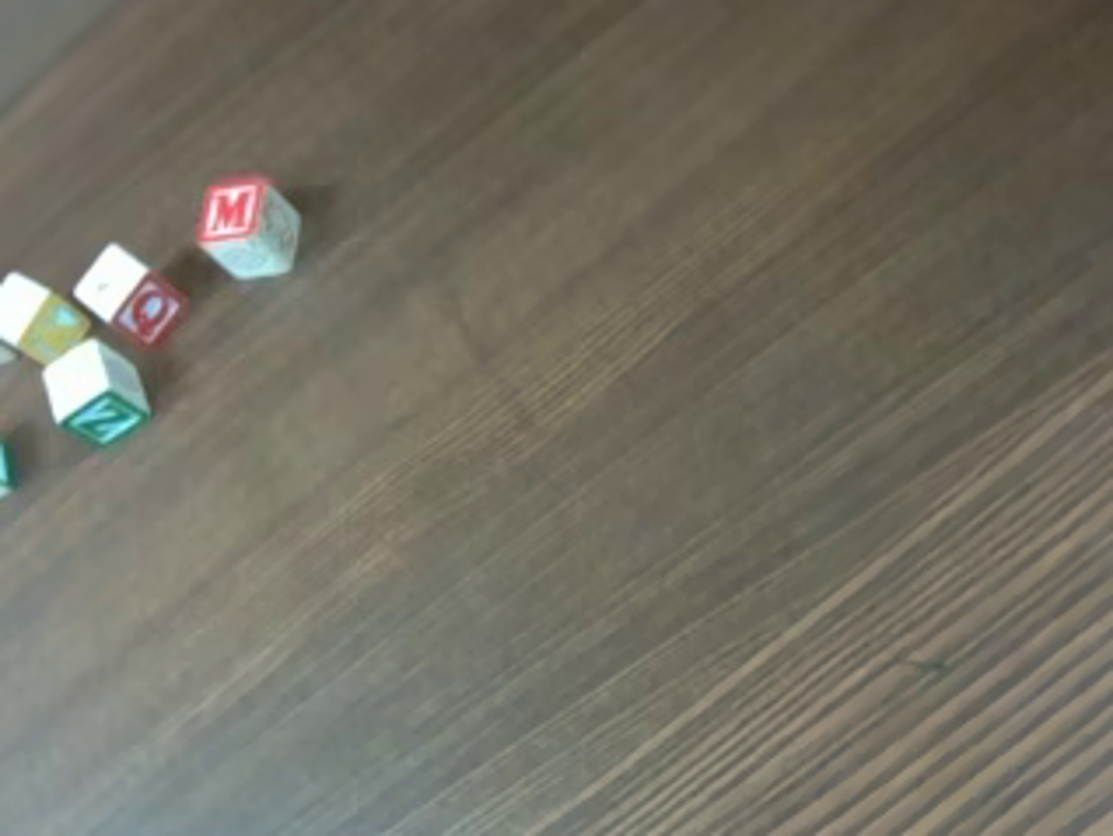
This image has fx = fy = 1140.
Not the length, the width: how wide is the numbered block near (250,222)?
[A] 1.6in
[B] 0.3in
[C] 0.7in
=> [A] 1.6in
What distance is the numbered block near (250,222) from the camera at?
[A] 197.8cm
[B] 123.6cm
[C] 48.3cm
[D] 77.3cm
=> [C] 48.3cm
